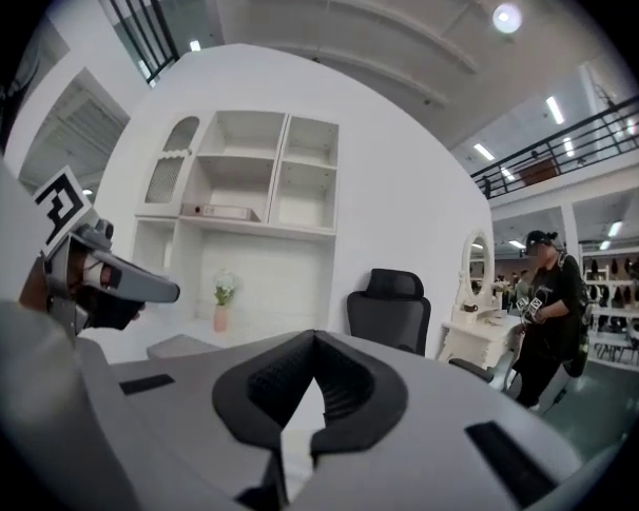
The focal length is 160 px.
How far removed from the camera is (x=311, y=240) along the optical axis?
0.840 meters

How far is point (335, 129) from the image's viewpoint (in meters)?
0.726

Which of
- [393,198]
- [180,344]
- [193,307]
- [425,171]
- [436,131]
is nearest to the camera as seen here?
[180,344]

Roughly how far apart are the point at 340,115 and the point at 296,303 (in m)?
1.351

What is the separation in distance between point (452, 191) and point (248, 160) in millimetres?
1645

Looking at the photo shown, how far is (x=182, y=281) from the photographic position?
60.6 cm

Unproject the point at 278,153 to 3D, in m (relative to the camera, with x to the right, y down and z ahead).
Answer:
(-0.182, -0.461, 0.634)

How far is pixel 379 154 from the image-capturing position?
39.23 inches

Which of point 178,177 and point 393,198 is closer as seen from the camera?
point 178,177

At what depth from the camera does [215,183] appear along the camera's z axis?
785mm

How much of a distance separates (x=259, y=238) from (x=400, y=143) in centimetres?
129.4

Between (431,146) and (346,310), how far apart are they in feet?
5.401

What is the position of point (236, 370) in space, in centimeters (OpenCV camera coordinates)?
(-3.5, 4.9, 5.5)

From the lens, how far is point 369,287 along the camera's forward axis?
2.684ft

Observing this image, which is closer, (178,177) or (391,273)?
(178,177)

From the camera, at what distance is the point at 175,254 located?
544 mm

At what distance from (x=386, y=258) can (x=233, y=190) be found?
0.999m

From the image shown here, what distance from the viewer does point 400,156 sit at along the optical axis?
1.041m

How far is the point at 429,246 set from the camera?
103.6 cm

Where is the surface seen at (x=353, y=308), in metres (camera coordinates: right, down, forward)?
(0.183, 0.282, 0.817)

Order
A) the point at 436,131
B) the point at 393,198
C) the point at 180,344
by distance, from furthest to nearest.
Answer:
the point at 436,131 > the point at 393,198 > the point at 180,344

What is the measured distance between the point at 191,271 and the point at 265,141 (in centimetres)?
87.9
